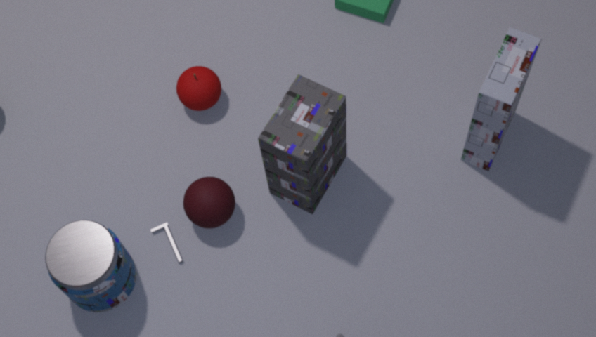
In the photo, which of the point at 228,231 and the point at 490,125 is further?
the point at 228,231

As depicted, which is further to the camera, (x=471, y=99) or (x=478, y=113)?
(x=471, y=99)

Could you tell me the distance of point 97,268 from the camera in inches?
39.97

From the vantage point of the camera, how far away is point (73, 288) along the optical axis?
39.85 inches

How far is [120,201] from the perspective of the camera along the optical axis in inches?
45.59

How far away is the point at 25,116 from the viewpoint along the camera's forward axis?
121.6 cm

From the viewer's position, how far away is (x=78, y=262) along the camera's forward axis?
1.019 m

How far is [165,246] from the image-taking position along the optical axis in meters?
1.130

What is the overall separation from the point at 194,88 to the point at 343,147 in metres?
0.208

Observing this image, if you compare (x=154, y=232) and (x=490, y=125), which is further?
(x=154, y=232)

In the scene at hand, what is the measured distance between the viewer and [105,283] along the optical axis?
3.366ft

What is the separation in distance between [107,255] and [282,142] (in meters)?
0.237

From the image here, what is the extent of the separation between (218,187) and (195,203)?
34mm

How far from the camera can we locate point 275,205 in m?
1.145

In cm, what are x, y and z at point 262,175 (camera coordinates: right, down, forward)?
(-4.6, 1.0, 116.2)

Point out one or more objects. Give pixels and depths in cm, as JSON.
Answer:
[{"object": "ball", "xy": [209, 202], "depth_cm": 108.4}, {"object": "hex key", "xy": [170, 239], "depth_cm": 112.7}, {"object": "box", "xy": [500, 97], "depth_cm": 98.6}, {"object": "jar", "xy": [91, 265], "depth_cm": 101.7}]

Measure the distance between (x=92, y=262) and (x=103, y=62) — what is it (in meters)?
0.342

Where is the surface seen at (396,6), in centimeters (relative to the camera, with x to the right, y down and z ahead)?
(13.8, -22.6, 125.6)
